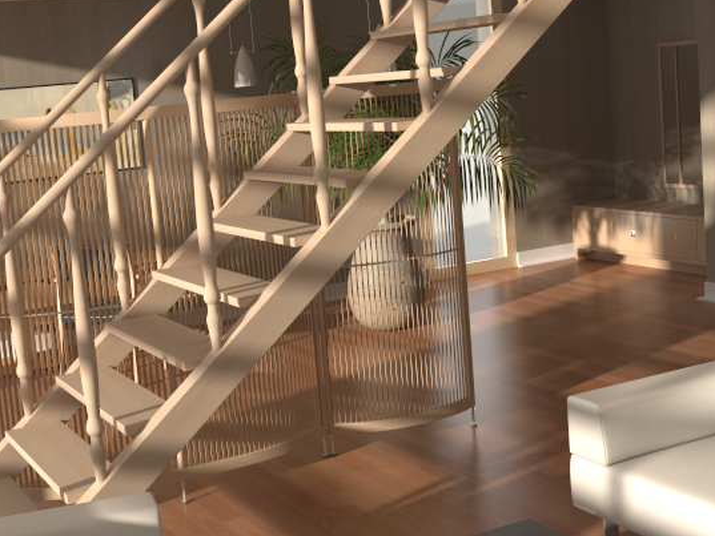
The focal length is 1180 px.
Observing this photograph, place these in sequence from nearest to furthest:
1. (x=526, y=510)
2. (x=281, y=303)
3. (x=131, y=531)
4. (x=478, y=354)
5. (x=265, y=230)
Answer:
(x=131, y=531)
(x=281, y=303)
(x=265, y=230)
(x=526, y=510)
(x=478, y=354)

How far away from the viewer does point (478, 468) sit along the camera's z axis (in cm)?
506

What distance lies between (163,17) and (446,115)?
15.3 ft

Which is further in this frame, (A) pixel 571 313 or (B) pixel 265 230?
(A) pixel 571 313

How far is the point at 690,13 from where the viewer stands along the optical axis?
925cm

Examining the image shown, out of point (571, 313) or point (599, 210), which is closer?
point (571, 313)

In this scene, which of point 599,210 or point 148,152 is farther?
point 599,210

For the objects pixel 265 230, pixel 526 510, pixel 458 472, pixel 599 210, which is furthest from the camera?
pixel 599 210

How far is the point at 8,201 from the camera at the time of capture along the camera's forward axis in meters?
4.25

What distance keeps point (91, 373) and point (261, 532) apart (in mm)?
1302

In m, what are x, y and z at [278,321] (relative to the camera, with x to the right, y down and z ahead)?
(-0.25, 0.17, 3.78)

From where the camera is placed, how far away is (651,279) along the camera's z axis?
888 cm

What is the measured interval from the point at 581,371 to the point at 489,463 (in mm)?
1535

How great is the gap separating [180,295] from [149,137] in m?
0.64

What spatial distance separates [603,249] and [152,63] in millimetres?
3956

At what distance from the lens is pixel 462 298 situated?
554 cm

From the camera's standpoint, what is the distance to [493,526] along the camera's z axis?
14.5ft

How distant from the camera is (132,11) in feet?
26.4

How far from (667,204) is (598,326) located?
2.40m

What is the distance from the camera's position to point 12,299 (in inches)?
169

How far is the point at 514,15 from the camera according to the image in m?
4.13

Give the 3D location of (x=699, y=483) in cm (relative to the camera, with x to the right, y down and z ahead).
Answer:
(103, 65, 364)

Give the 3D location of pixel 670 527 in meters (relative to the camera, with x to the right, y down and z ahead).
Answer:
(0.94, 0.78, 3.65)
